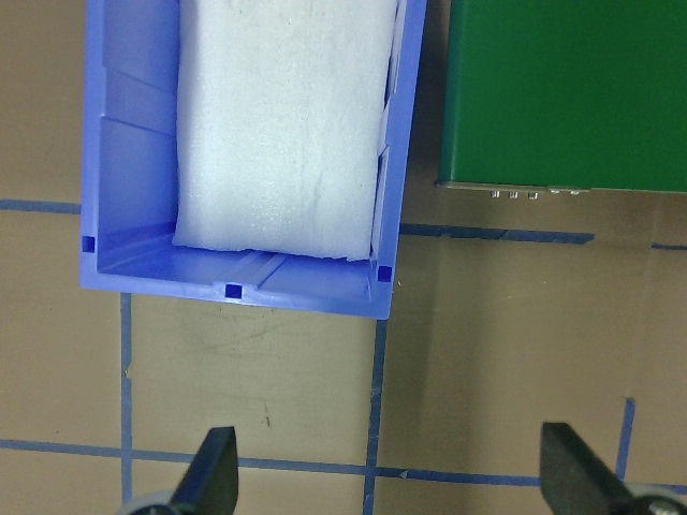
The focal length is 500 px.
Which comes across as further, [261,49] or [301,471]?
[301,471]

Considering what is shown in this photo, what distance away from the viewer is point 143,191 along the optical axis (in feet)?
1.21

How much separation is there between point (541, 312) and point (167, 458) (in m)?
0.38

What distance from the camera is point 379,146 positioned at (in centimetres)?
40.2

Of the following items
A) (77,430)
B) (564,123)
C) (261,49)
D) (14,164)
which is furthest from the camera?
(77,430)

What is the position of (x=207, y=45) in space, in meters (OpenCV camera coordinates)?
(-0.110, -0.170, 0.395)

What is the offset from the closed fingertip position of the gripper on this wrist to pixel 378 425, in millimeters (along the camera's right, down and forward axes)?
(18, 101, 316)

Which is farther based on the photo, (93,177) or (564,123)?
(564,123)

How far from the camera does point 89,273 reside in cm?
31.8

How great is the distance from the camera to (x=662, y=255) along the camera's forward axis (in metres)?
0.45

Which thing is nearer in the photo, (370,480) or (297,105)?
(297,105)

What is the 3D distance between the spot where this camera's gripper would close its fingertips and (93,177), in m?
0.25

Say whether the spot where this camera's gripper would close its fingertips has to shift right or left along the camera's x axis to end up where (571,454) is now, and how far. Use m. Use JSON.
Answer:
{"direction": "right", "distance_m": 0.044}

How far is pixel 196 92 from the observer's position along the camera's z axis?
15.77 inches

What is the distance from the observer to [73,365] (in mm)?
475

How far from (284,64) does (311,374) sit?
0.28 meters

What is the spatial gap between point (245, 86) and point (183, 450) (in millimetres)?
345

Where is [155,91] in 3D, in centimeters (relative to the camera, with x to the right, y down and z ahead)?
(-14.2, -12.5, 36.9)

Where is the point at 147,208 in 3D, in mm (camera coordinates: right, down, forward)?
(-151, -39, 377)

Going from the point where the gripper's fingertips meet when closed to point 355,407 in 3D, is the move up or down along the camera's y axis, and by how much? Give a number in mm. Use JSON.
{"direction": "down", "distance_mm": 83}

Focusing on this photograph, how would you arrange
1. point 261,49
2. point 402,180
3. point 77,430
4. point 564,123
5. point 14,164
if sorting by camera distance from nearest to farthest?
point 402,180 → point 564,123 → point 261,49 → point 14,164 → point 77,430

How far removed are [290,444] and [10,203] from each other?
1.127 ft

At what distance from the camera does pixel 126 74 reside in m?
0.33

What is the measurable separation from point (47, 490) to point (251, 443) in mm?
214

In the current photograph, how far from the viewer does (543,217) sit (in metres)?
0.44

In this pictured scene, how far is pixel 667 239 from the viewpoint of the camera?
44.5cm

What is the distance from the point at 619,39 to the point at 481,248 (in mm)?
190
